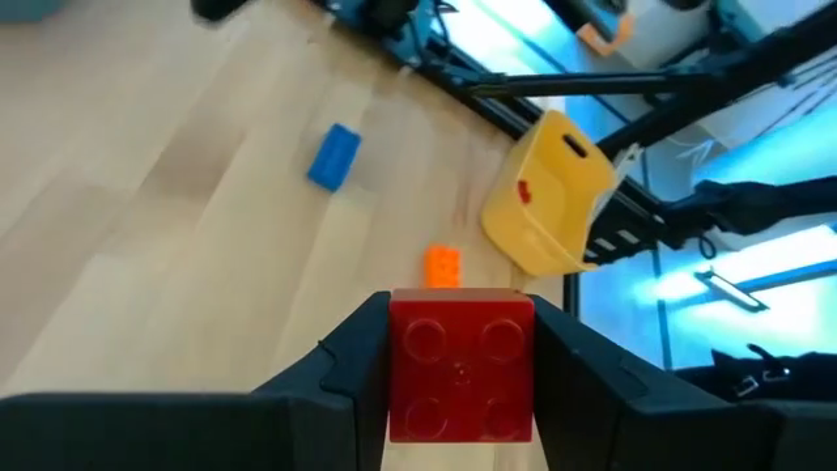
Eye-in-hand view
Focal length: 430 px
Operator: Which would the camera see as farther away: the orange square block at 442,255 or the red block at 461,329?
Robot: the orange square block
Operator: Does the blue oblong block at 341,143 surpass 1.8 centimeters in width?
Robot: yes
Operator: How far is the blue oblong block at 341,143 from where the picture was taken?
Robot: approximately 42.2 centimeters
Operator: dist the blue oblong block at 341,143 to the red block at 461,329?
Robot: approximately 36.0 centimeters
